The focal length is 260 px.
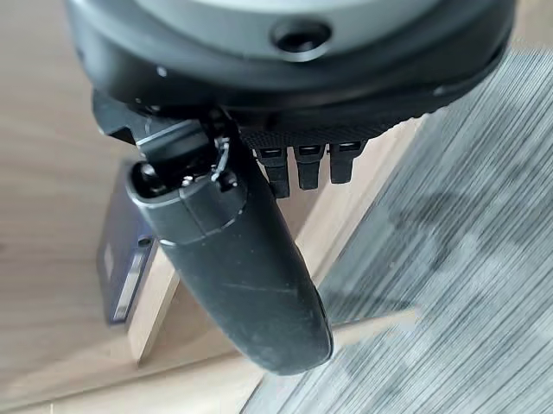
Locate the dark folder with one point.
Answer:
[126,251]

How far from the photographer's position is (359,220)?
666mm

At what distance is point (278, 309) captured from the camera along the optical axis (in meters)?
0.080

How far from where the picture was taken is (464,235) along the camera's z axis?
523 mm

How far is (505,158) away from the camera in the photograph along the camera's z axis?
48.9cm

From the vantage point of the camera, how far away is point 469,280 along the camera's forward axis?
0.510 m

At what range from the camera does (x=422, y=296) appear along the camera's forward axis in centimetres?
56.5

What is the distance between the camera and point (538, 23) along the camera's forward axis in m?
0.372

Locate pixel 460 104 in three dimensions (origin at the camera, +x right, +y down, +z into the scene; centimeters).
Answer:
(38.7, -23.1, 54.8)

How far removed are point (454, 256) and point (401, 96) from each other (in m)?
0.593

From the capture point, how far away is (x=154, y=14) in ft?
0.138

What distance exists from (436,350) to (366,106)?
64.8cm

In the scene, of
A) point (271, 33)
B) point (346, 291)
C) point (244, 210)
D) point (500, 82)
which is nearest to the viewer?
point (271, 33)

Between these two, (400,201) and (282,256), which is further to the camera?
(400,201)

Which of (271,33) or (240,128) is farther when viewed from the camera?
(240,128)

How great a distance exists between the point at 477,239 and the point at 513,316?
0.143m

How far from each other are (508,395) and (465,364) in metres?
0.074

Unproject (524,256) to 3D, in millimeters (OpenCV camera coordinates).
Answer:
(437, 72, 458)
